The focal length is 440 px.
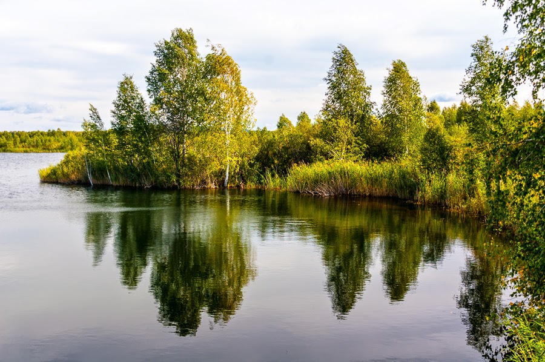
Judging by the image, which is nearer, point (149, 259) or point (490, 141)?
point (490, 141)

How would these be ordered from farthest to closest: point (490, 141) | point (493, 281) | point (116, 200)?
point (116, 200)
point (493, 281)
point (490, 141)

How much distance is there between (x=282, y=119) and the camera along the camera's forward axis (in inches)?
1852

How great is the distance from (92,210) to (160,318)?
52.7ft

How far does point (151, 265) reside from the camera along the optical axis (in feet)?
39.7

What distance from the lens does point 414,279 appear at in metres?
11.0

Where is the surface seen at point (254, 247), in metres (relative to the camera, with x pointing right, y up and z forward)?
(-0.60, -2.16, 14.26)

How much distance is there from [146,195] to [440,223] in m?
19.6

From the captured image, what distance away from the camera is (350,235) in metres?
16.3

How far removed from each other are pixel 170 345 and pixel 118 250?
7.40 metres

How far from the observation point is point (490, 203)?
23.0 ft

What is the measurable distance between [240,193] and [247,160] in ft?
18.0

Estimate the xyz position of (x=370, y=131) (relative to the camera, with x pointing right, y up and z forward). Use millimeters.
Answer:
(7725, 3922, 34406)

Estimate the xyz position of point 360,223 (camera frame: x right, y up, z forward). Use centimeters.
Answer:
(377, -180, 1873)

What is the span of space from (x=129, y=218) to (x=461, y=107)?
45030mm

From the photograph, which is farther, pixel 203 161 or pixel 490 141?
pixel 203 161

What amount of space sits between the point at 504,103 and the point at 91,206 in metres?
22.2

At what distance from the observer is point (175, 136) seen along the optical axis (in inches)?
1341

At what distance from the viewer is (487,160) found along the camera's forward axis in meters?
7.17

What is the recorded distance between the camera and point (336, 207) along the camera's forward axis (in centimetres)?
2386

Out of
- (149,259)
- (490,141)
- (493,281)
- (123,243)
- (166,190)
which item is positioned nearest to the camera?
(490,141)

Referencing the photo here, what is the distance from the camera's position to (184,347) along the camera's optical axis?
7.25 m

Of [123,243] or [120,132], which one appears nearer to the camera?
[123,243]
